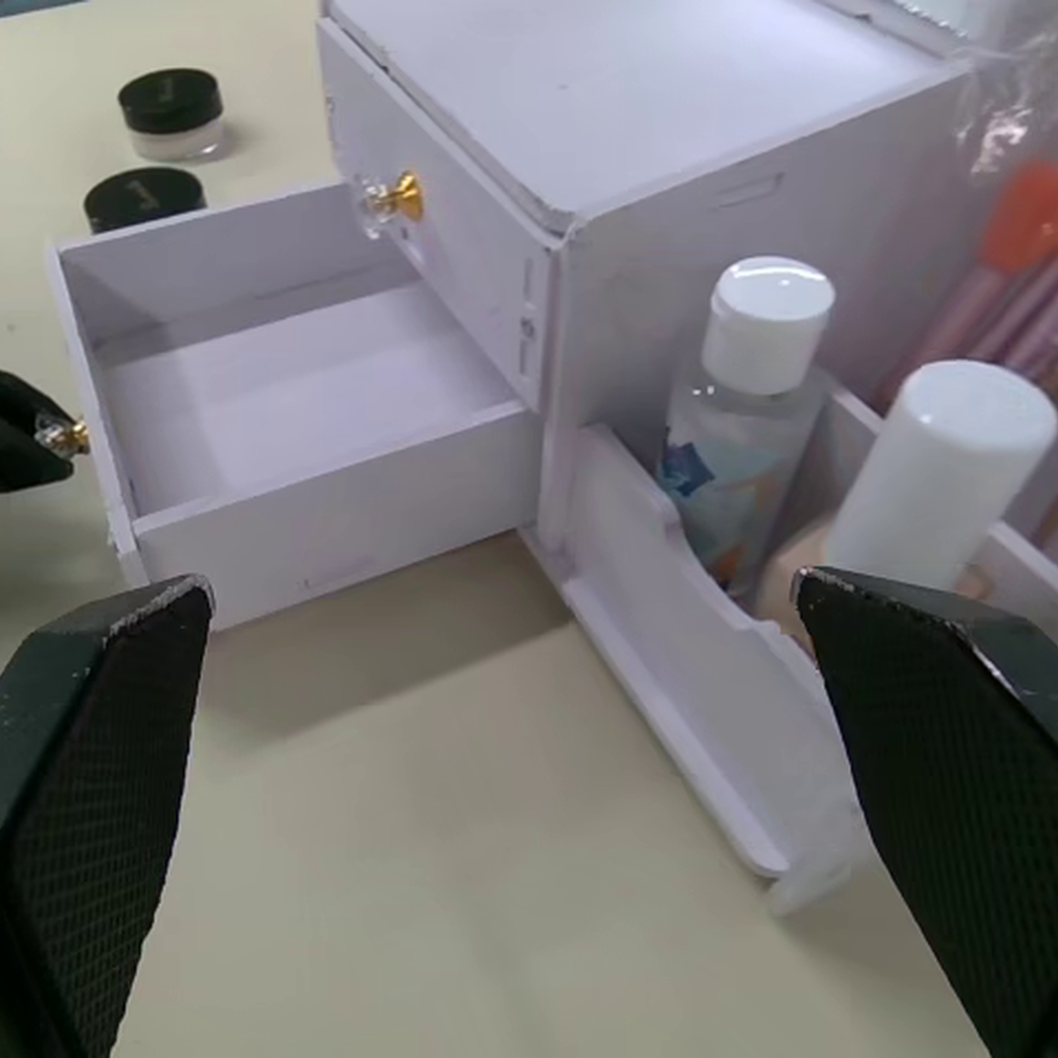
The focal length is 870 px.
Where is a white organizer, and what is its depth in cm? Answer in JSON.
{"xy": [322, 406], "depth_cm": 30.2}
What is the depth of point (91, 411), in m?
0.255
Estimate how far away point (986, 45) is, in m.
0.204
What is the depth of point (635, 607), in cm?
22.6
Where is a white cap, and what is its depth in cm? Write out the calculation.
Position in the image: (772, 303)
Edge pixels: (743, 390), (787, 258)
Size in the image = √((787 − 743)² + (390 − 258)²) = 139 px
Actual size ≈ 2.7 cm
Distance = focal length × actual size ÷ size in the image = 870 × 2.7 ÷ 139 = 16.9 cm
